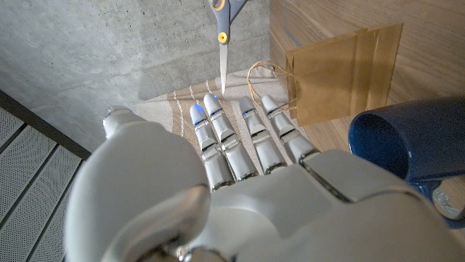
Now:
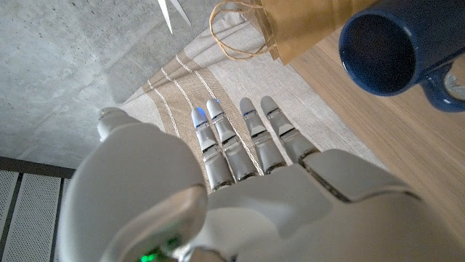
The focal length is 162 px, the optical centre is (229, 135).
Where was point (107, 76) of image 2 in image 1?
[142, 74]
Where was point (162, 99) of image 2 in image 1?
[180, 111]
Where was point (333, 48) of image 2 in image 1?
[344, 128]
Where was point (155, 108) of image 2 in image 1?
[171, 116]
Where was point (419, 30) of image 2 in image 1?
[414, 143]
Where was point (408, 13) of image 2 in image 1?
[408, 127]
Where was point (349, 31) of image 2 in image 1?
[359, 123]
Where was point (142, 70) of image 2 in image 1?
[173, 81]
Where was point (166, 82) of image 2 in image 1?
[189, 99]
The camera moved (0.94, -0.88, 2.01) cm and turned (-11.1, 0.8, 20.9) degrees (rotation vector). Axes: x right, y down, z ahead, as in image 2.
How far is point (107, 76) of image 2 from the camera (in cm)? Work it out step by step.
Same point in image 1: (142, 74)
Lens distortion: small, but non-square pixels can throw off triangulation
Estimated depth: about 86.8 cm
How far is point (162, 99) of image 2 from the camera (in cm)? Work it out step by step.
Same point in image 1: (180, 111)
Lens distortion: small
With the camera's turn undone = (180, 111) rotated by (11.1, -0.8, -20.9) degrees = (164, 99)
Disparity in x = 164 - 162 = 2 px, too small to triangulate
Estimated depth: about 83.8 cm
